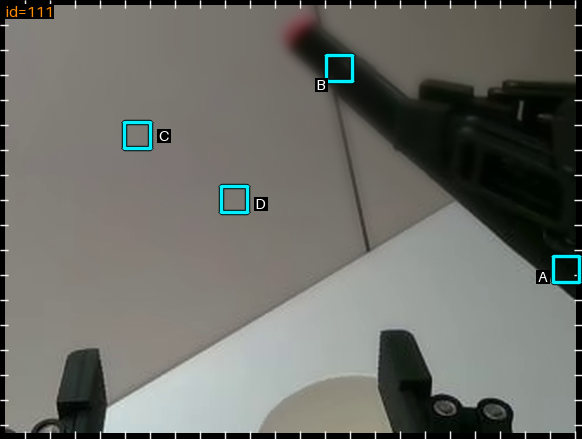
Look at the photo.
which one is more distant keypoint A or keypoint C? Depth comparison of keypoint A and keypoint C: the farther is keypoint C.
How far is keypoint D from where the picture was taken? The camera's distance to keypoint D comes out to 22.1 inches.
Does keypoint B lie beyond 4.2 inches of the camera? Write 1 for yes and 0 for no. 1
